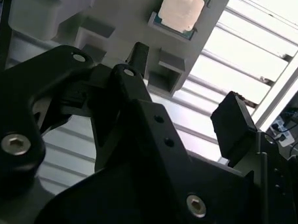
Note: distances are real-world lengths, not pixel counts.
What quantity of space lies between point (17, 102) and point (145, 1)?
9.89 inches

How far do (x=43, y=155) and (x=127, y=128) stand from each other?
0.101 feet

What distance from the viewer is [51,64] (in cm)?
9.5

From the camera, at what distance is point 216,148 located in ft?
1.329

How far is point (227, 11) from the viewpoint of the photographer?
0.966 ft

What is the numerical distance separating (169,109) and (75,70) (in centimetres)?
27.9

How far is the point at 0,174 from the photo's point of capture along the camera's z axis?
57 mm

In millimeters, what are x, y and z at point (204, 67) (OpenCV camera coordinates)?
(73, -58, 335)

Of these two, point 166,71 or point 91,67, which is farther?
point 166,71

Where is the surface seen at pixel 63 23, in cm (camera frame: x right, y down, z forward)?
(-10.2, -10.6, 31.3)

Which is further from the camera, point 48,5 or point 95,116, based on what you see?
point 48,5

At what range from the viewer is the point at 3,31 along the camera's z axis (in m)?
0.311

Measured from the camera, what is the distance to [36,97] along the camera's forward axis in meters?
0.079

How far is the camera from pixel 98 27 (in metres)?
0.299

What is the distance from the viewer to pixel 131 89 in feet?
0.327

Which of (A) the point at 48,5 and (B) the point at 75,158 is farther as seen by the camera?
(B) the point at 75,158

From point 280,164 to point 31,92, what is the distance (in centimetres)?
9.1
